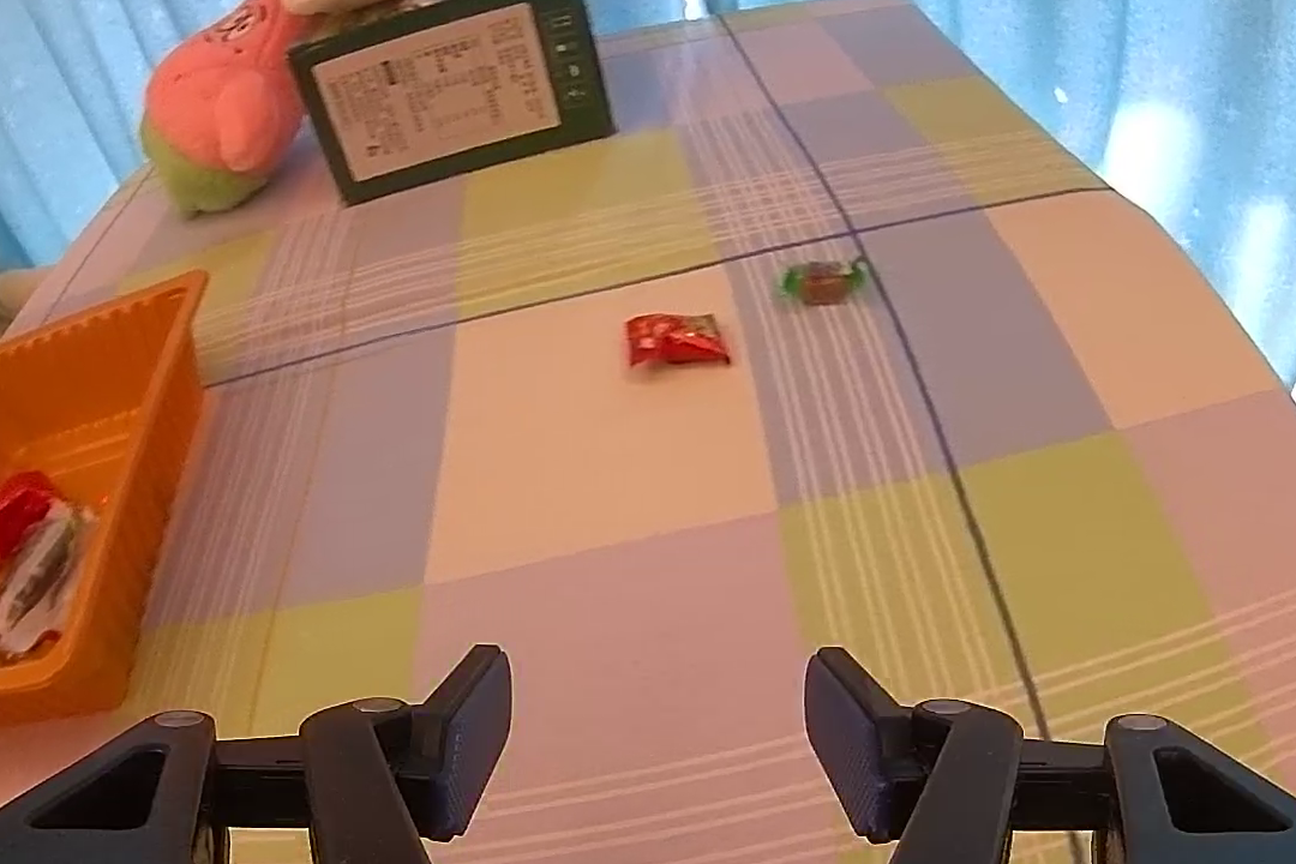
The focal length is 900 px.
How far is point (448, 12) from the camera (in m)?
0.530
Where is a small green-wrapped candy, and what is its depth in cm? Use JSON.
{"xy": [823, 280], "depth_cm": 43.5}
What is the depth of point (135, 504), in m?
0.368
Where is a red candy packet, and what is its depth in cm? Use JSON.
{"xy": [676, 340], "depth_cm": 41.7}
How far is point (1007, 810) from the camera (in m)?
0.073
